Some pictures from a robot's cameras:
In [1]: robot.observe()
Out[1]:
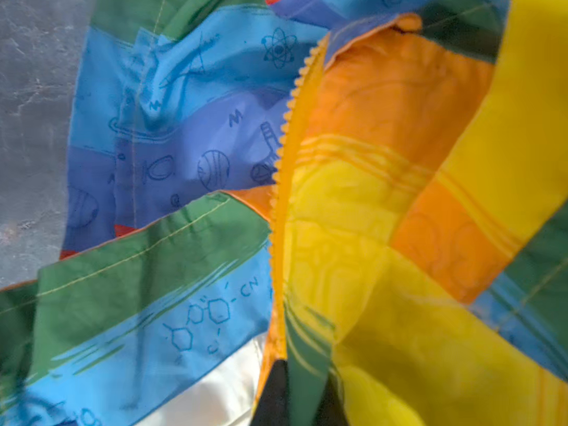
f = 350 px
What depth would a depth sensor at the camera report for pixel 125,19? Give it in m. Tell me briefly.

Roughly 0.174 meters.

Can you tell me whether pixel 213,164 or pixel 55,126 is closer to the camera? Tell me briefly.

I'd say pixel 213,164.

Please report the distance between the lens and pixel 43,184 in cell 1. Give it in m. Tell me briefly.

Pixel 43,184 in cell 1 sits about 0.225 meters away.

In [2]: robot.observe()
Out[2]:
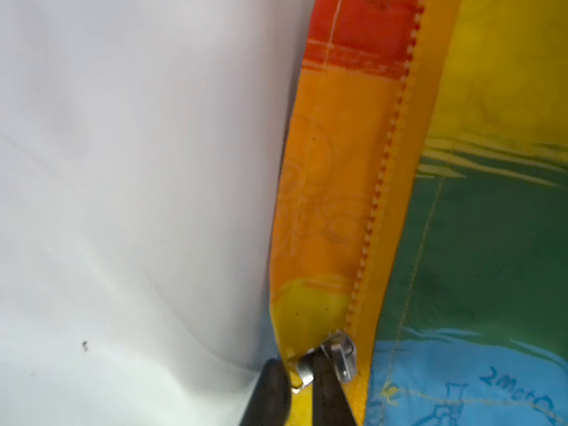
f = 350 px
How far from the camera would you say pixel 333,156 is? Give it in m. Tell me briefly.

Close to 0.089 meters.

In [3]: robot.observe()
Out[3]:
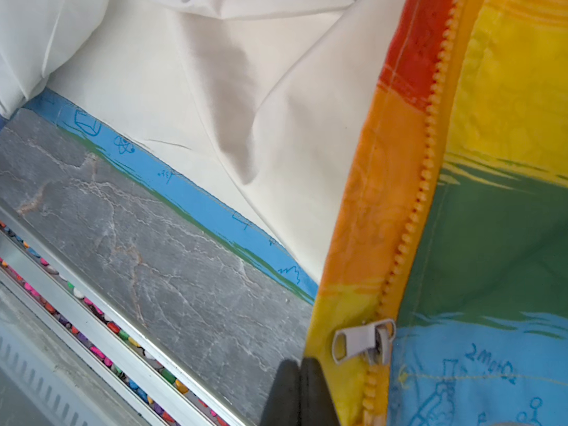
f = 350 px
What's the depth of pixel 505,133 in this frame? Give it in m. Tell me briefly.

0.142 meters, roughly.

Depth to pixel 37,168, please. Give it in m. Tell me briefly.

Roughly 0.287 meters.

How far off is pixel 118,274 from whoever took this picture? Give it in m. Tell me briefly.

About 0.274 meters from the camera.

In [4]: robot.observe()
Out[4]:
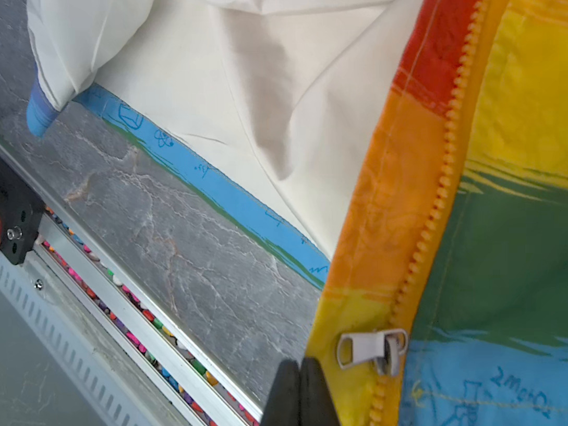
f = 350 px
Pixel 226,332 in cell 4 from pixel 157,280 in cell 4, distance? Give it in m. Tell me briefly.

It comes to 0.069 meters.

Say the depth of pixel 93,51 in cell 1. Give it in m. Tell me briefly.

Roughly 0.178 meters from the viewpoint.

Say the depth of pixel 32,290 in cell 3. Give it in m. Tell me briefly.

The camera is 0.320 meters from pixel 32,290 in cell 3.

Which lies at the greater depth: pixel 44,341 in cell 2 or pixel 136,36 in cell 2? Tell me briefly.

Pixel 44,341 in cell 2, by depth.

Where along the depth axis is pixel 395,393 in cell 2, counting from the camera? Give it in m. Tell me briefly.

Somewhere near 0.108 meters.

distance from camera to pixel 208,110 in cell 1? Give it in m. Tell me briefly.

0.166 meters or so.

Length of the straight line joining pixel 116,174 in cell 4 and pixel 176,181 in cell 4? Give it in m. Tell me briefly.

I'd say 0.062 meters.

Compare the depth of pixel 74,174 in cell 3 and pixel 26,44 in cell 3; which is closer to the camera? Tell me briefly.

Pixel 26,44 in cell 3, by the look of it.

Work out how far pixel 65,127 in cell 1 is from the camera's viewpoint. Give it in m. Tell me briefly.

The depth is 0.213 meters.

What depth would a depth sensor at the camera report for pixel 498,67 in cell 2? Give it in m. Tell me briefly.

0.078 meters, roughly.

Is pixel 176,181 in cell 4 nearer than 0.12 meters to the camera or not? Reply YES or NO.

NO

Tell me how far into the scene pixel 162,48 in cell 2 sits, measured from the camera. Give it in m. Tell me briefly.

About 0.077 meters.

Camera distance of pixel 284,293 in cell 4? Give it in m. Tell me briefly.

Depth: 0.232 meters.

